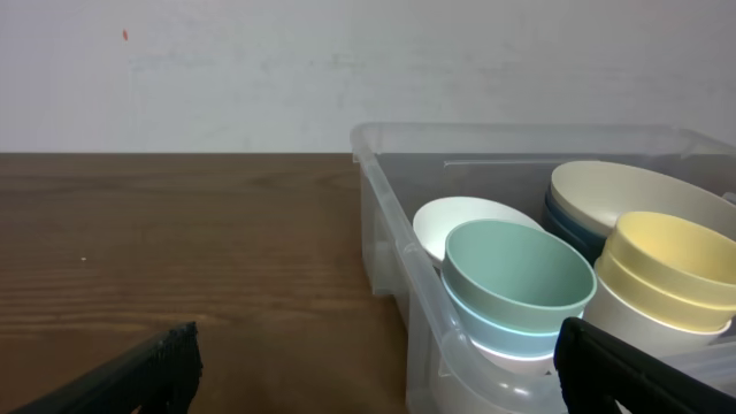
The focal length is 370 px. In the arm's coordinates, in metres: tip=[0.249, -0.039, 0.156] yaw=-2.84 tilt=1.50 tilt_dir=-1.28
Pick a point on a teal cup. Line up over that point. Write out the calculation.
Teal cup: pixel (518, 275)
Spot straight below the gripper: below the image
Offset right in the image: about 0.099 m
Offset up in the image: about 0.113 m
Image right, in the arm's axes = (cos(yaw), sin(yaw)) = (cos(-2.84), sin(-2.84)) = (-0.955, -0.297)
Image up, in the arm's axes = (-sin(yaw), cos(yaw)) = (0.297, -0.955)
Move = offset right * image right + offset up * image up = 0.099 * (-0.955, -0.297) + 0.113 * (0.297, -0.955) = (-0.061, -0.137) m
Target = tip + move = (0.249, -0.039) + (-0.061, -0.137) = (0.188, -0.176) m
Distance to move = sqrt((-0.061)^2 + (-0.137)^2) = 0.150 m
Lined up to begin with (within 0.02 m)? 0.150 >= 0.02, so no
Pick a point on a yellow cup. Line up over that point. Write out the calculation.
Yellow cup: pixel (673, 252)
Spot straight below the gripper: below the image
Offset right in the image: about 0.215 m
Offset up in the image: about 0.138 m
Image right, in the arm's axes = (cos(yaw), sin(yaw)) = (cos(-2.84), sin(-2.84)) = (-0.955, -0.297)
Image up, in the arm's axes = (-sin(yaw), cos(yaw)) = (0.297, -0.955)
Move = offset right * image right + offset up * image up = 0.215 * (-0.955, -0.297) + 0.138 * (0.297, -0.955) = (-0.164, -0.196) m
Target = tip + move = (0.249, -0.039) + (-0.164, -0.196) = (0.085, -0.235) m
Distance to move = sqrt((-0.164)^2 + (-0.196)^2) = 0.256 m
Lined up to begin with (within 0.02 m)? 0.256 >= 0.02, so no
